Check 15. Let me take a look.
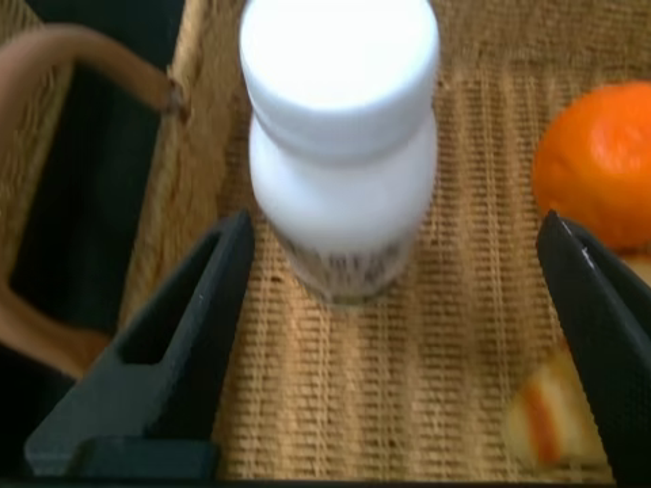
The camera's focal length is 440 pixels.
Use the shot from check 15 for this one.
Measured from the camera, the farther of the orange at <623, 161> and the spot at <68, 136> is the spot at <68, 136>.
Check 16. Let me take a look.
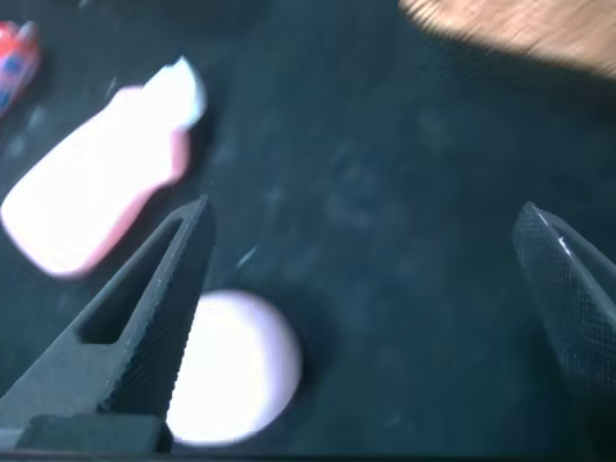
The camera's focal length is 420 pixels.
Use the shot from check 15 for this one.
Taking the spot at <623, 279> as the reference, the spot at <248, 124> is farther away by 6.6 in.
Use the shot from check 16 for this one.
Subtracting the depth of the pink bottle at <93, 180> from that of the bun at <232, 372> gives -1.3 in.
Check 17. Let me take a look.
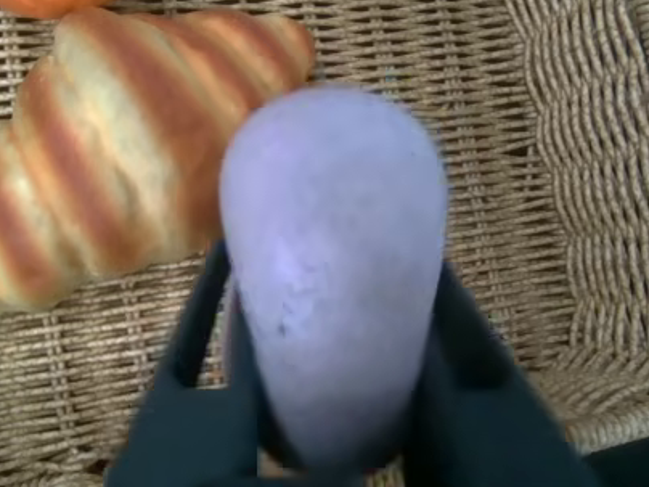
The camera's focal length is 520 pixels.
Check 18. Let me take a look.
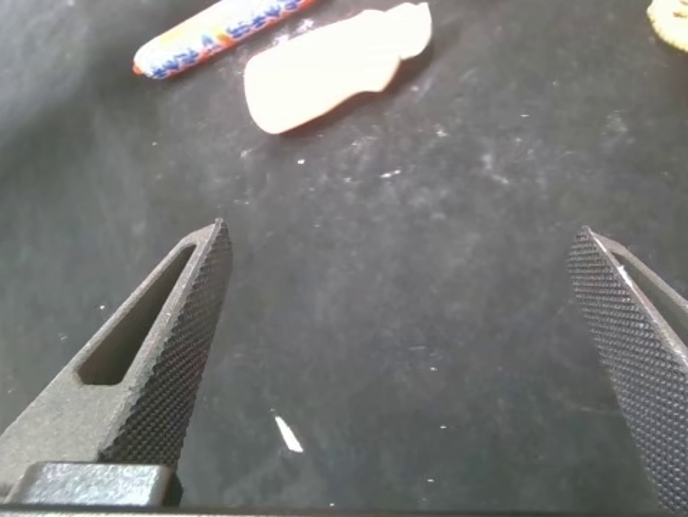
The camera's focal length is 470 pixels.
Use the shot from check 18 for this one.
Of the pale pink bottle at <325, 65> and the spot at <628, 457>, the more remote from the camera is the pale pink bottle at <325, 65>.
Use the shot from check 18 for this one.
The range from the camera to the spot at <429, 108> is 10.5 in.
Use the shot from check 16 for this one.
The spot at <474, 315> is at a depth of 7.7 in.
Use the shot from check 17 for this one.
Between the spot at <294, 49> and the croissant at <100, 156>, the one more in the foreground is the croissant at <100, 156>.
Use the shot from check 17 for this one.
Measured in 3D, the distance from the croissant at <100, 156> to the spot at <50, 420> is 3.8 in.
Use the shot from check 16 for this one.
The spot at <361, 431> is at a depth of 8.0 in.
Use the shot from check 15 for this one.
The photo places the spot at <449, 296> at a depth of 8.8 in.
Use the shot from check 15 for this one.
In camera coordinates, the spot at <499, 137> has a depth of 9.9 in.
